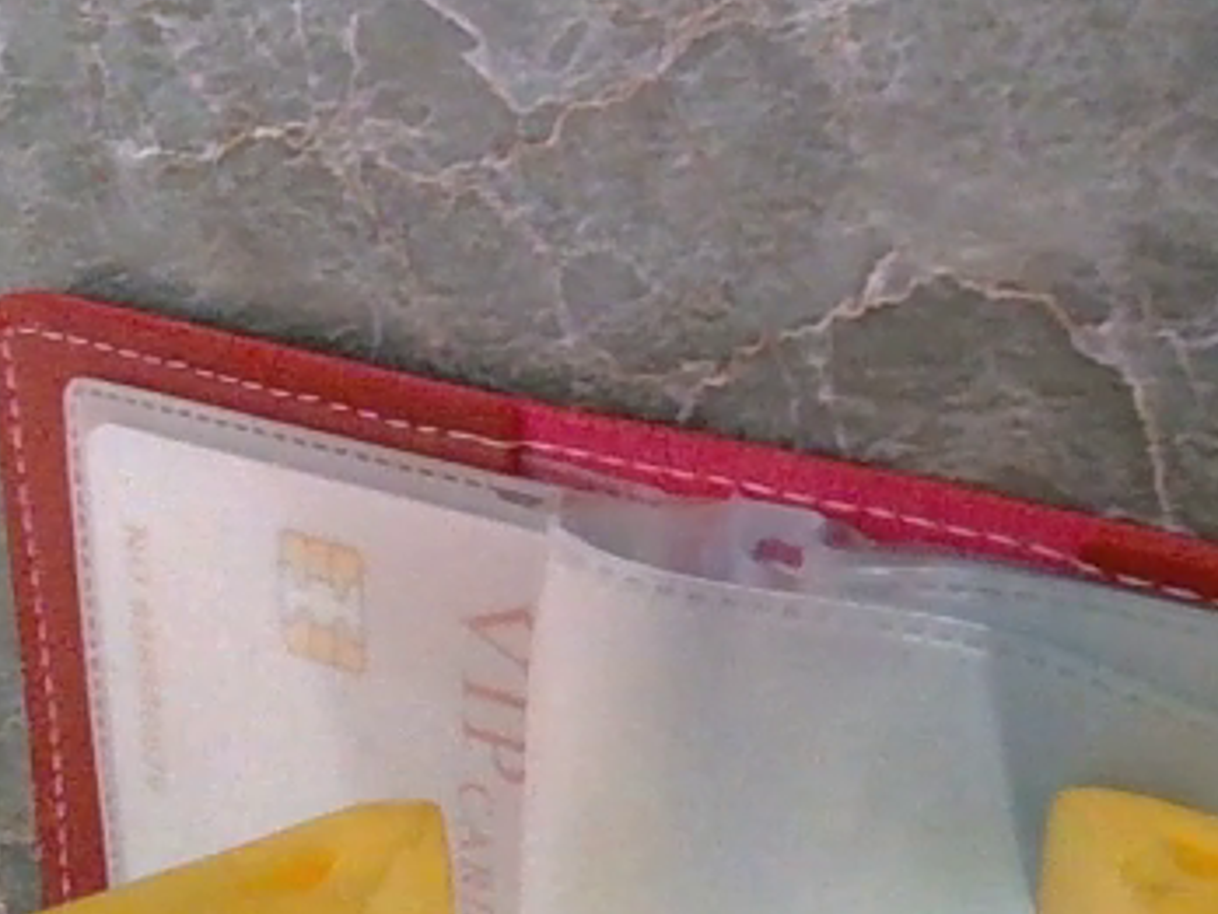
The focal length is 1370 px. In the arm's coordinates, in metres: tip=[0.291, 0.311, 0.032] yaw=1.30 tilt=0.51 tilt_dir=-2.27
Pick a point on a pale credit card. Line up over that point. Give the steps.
Pale credit card: at (302, 719)
Where the gripper would land: (791, 793)
Error right in the image: about -0.046 m
Error up in the image: about -0.005 m (as if seen from straight overhead; perspective puts the point's pixel above the landing spot)
Image right, in the arm's axes = (cos(yaw), sin(yaw)) = (cos(1.30), sin(1.30)) = (0.267, 0.964)
Image up, in the arm's axes = (-sin(yaw), cos(yaw)) = (-0.964, 0.267)
Move = error right * image right + error up * image up = -0.046 * (0.267, 0.964) + (-0.005) * (-0.964, 0.267) = (-0.007, -0.046) m
Target = tip + move = (0.291, 0.311) + (-0.007, -0.046) = (0.284, 0.265) m
Distance to move = sqrt((-0.007)^2 + (-0.046)^2) = 0.047 m
Lined up before moving (within 0.02 m)? 0.047 >= 0.02, so no
